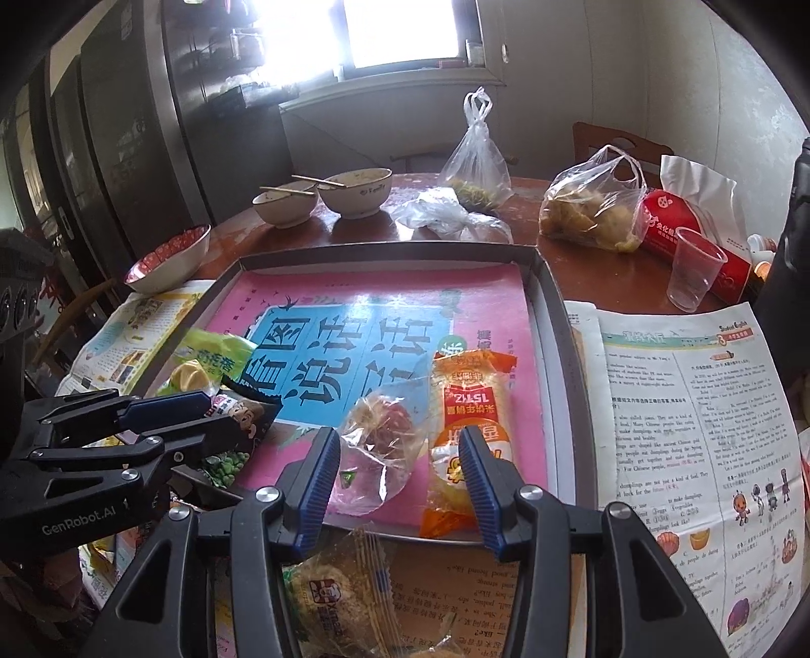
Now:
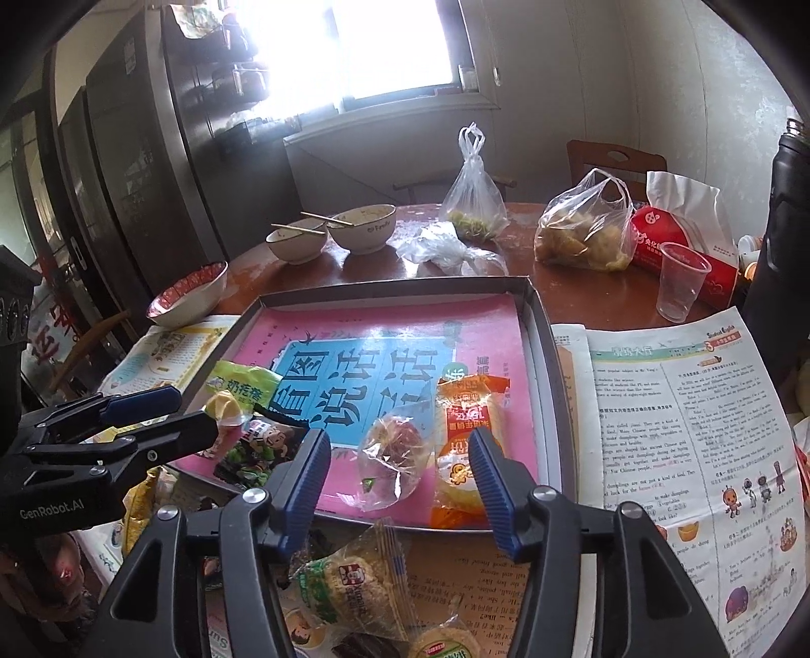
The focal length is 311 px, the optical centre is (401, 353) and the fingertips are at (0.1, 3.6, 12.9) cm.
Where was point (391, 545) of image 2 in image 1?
[373, 556]
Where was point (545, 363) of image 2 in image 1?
[556, 341]
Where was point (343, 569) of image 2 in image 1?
[315, 585]
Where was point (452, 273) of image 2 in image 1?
[451, 239]
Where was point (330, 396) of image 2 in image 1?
[308, 368]
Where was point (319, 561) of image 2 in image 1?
[287, 569]
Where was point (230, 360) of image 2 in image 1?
[202, 327]
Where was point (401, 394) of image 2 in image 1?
[390, 368]
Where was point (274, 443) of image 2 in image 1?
[240, 422]
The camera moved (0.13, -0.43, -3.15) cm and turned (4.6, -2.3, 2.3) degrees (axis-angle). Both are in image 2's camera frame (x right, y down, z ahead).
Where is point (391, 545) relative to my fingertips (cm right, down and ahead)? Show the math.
Same point in image 1: (373, 556)
Lens distortion: large, but it mostly cancels out here
Corrected for the turn = (373, 556) rotated by (-4.6, 2.3, -2.3) degrees = (393, 594)
Shift in y = 594 - 545 = 49 px
Pixels from centre = 594 - 353 = 241 px
Depth = (focal length × move down - pixels from centre × move ahead) / shift = (311 × (-0.43) - 241 × (-3.15)) / 49 = (-133.73 - (-759.15)) / 49 = 625.42 / 49 = 12.8 cm
Right of the camera ≈ -0.5 cm
Down from the camera ≈ 9.1 cm
Offset = (right, down, depth) - fingertips = (-0.5, 9.1, 12.8) - (0.1, 3.6, 12.9) = (-0.6, 5.5, -0.1) cm
Would closing now pinch that exact spot? no
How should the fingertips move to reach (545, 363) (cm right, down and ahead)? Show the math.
Same point in image 1: (556, 341)
Lens distortion: small
Corrected for the turn = (556, 341) rotated by (-4.6, 2.3, -2.3) degrees = (572, 359)
Shift in x = 572 - 545 = 27 px
Pixels from centre = 572 - 401 = 171 px
Depth = (focal length × move right - pixels from centre × move ahead) / shift = (311 × 0.13 - 171 × (-3.15)) / 27 = (40.43 - (-538.65)) / 27 = 579.08 / 27 = 21.4 cm
Right of the camera ≈ 10.7 cm
Down from the camera ≈ 0.7 cm
Offset = (right, down, depth) - fingertips = (10.7, 0.7, 21.4) - (0.1, 3.6, 12.9) = (10.6, -2.9, 8.5) cm
Would closing now pinch that exact spot? no
